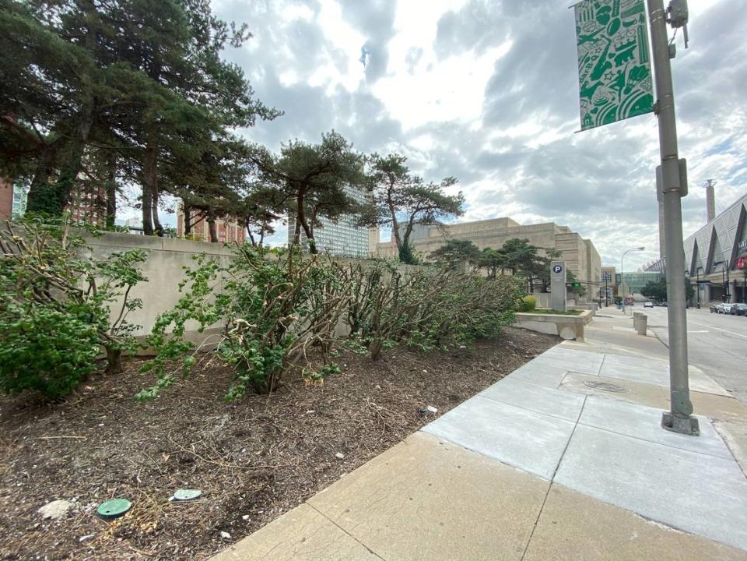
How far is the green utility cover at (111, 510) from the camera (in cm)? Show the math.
Edges: (96, 514), (132, 502)
Actual span ≈ 21.3 cm
Span in the image = √((132 − 96)² + (514 − 502)²) = 38 px
Focal length ≈ 330 px
Depth = focal length × actual span ÷ span in the image = 330 × 21.3 ÷ 38 = 185.0 cm
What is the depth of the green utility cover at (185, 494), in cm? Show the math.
Edges: (173, 494), (201, 494)
Actual span ≈ 17.3 cm
Span in the image = 201 − 173 = 28 px
Depth = focal length × actual span ÷ span in the image = 330 × 17.3 ÷ 28 = 203.9 cm
